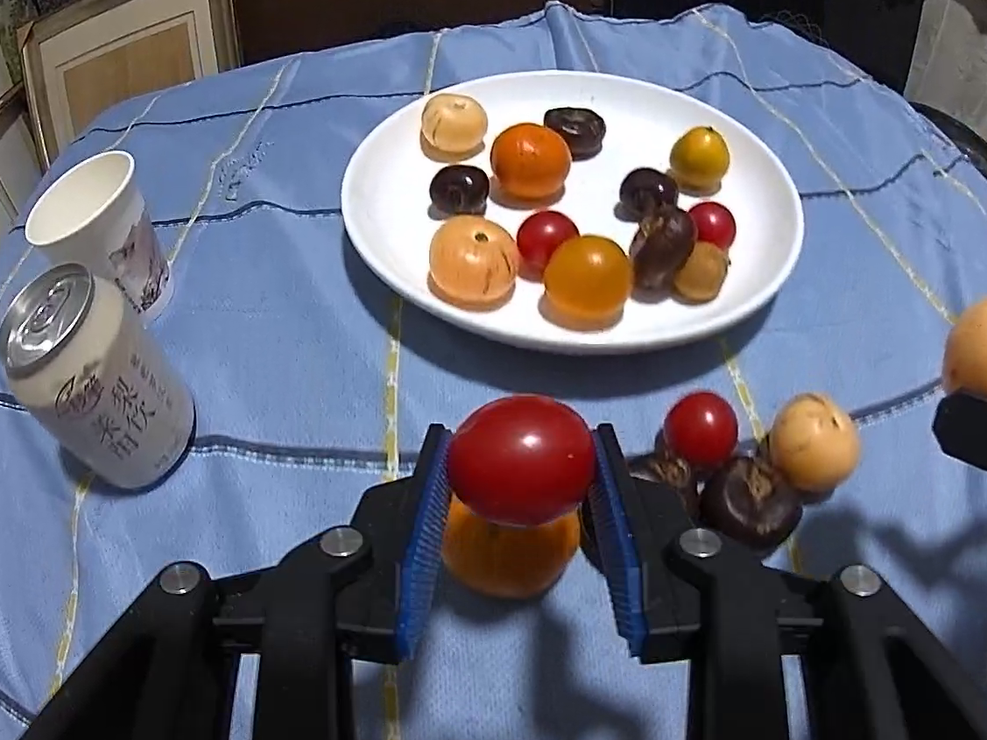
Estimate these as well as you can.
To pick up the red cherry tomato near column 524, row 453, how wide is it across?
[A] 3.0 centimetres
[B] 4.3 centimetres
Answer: A
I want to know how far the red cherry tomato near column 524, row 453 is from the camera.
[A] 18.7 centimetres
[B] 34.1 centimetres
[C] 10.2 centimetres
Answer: C
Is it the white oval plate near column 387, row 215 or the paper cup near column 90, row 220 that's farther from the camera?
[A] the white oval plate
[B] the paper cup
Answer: A
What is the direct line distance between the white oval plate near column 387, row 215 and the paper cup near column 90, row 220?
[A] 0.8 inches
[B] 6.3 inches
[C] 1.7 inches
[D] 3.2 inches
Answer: B
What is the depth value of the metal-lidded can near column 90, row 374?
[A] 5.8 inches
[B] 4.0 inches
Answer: A
